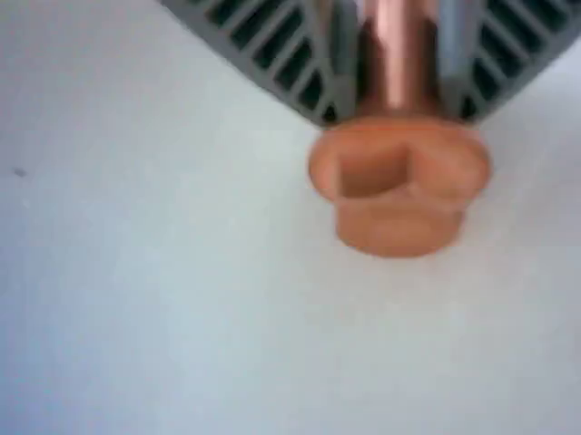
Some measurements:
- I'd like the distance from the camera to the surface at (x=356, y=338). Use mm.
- 159 millimeters.
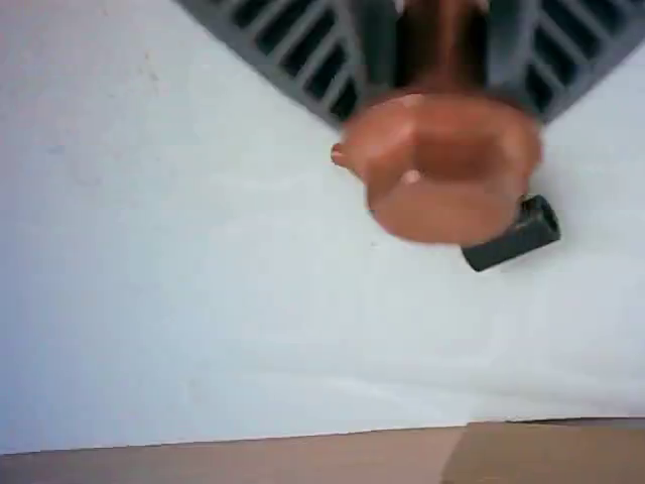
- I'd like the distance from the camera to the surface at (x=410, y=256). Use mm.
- 347 millimeters.
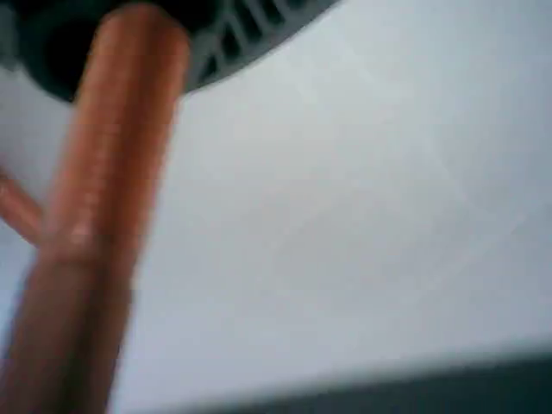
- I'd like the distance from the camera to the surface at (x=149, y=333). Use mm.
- 230 millimeters.
